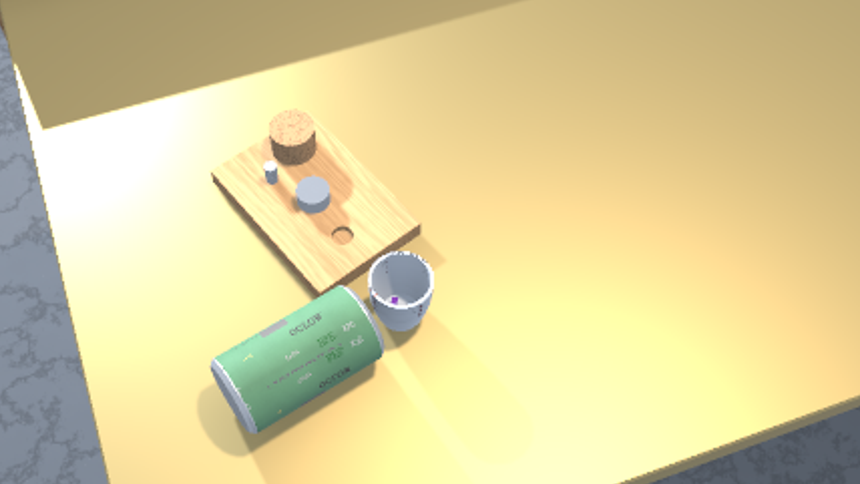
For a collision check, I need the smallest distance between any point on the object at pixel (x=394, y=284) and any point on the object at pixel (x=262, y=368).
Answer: Around 0.5 in
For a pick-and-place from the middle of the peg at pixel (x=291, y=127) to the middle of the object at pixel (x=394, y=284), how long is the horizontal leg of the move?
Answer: Around 7.3 in
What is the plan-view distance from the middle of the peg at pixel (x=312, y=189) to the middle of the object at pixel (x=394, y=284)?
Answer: Around 5.0 in
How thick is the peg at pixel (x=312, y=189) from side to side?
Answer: Around 1.1 in
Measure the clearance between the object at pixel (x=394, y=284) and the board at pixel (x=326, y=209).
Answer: Around 1.0 in
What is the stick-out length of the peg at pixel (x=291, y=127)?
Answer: Around 1.1 in
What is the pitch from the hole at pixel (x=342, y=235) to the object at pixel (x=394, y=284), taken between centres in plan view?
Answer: Around 3.2 in
